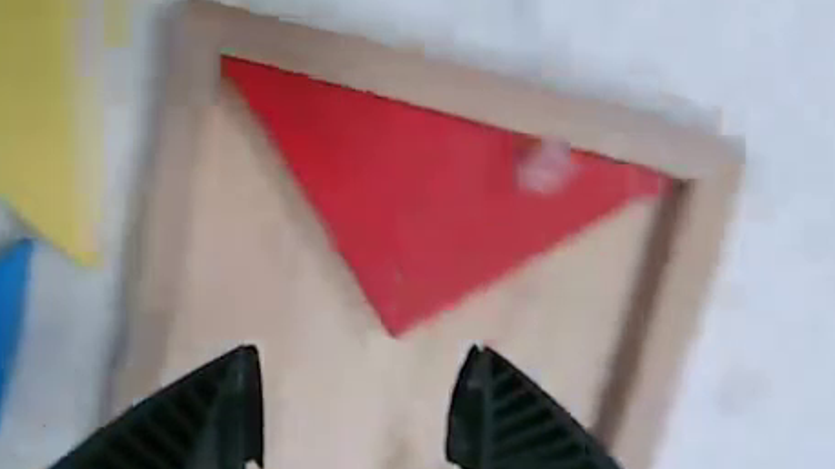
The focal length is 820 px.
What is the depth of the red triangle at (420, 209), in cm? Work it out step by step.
Physical size: about 4.7 cm
Edge pixels: (388, 330), (447, 114)
Apparent size = sqrt((447 - 388)^2 + (330 - 114)^2) = 224 px
Distance from the camera = focal length * physical size / apparent size = 820 * 4.7 / 224 = 17.2 cm
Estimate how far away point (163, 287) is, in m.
0.18
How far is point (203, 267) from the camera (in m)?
0.18
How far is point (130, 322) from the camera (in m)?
0.18
